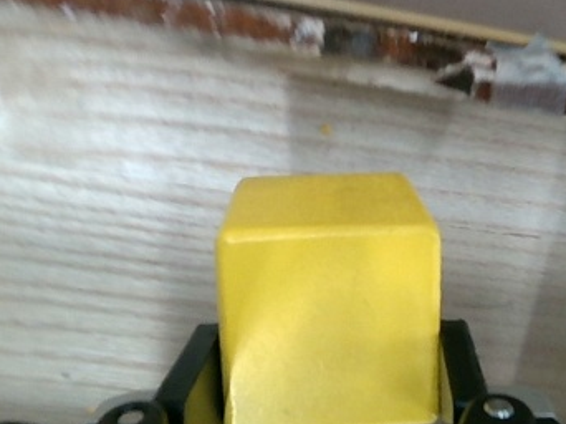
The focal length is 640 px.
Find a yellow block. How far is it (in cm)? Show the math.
Location: (330, 328)
Edges: (217, 310), (440, 297)
Apparent size = √((440 − 217)² + (310 − 297)²) = 223 px
True size ≈ 4.9 cm
Depth = focal length × true size / apparent size = 640 × 4.9 / 223 = 14.1 cm
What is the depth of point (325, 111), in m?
0.22
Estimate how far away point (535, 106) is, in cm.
16.0
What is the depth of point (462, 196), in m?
0.23
